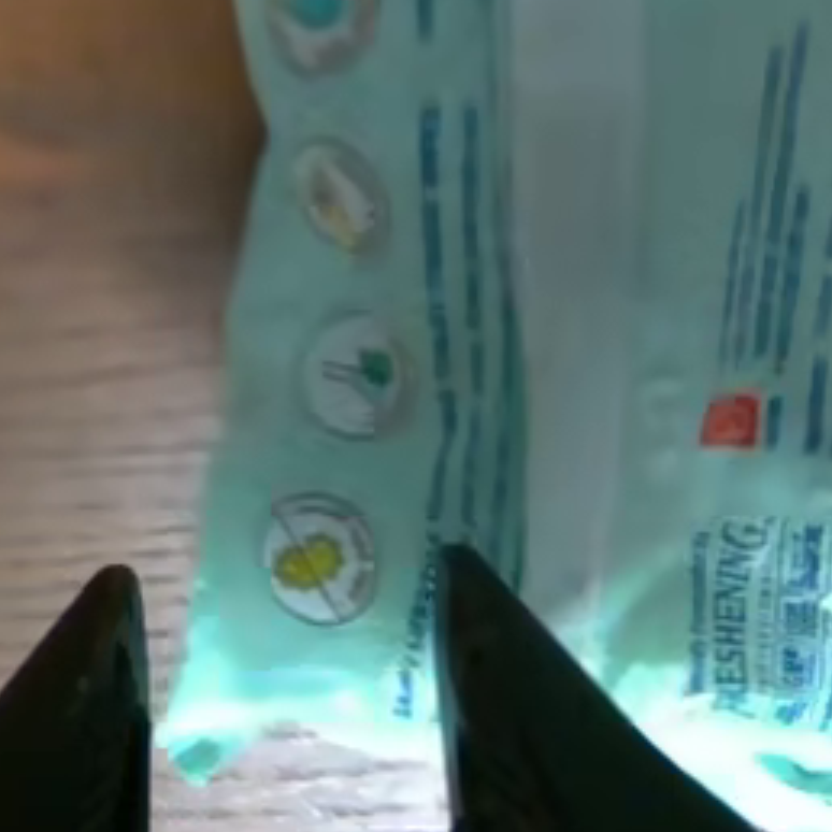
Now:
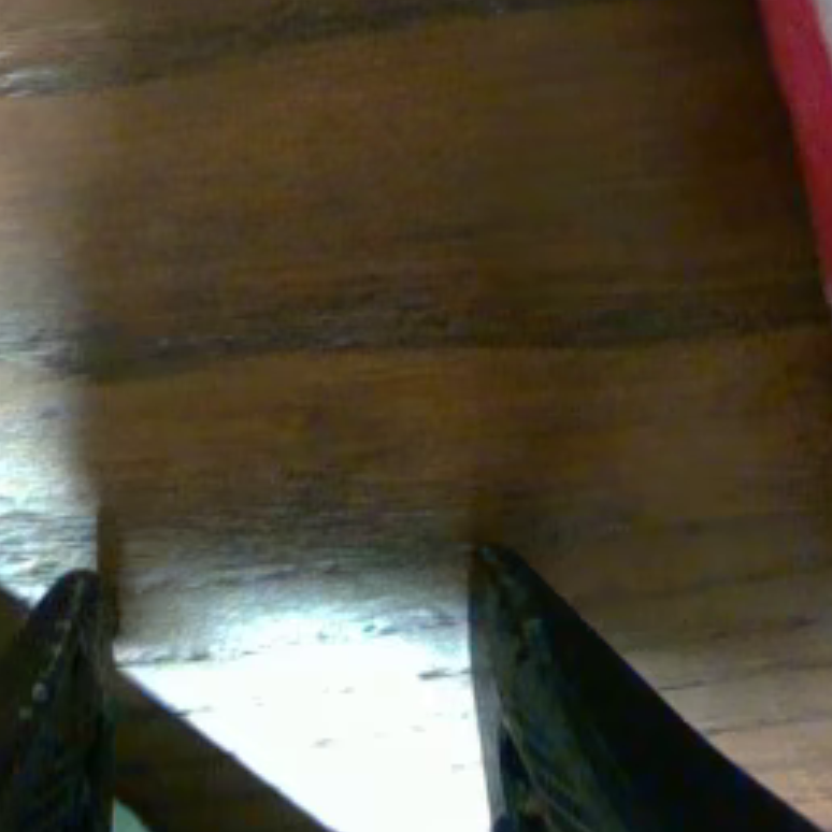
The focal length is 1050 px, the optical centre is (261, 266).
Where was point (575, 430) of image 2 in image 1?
out of view
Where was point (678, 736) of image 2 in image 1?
on the gripper
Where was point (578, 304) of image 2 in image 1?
out of view
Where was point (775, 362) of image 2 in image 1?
out of view
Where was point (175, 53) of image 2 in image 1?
out of view
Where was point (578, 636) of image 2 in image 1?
on the gripper
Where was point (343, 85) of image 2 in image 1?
out of view
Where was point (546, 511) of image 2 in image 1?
out of view
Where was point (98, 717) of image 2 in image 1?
on the gripper
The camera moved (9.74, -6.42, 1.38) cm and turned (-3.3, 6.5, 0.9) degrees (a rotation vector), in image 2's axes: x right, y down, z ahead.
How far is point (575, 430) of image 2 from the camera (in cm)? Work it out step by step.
In image 1: out of view, so can't triangulate
Estimated depth ~ 9.4 cm
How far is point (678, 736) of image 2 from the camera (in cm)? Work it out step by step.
In image 1: it moves with the camera, so can't triangulate
Estimated depth ~ 6.4 cm
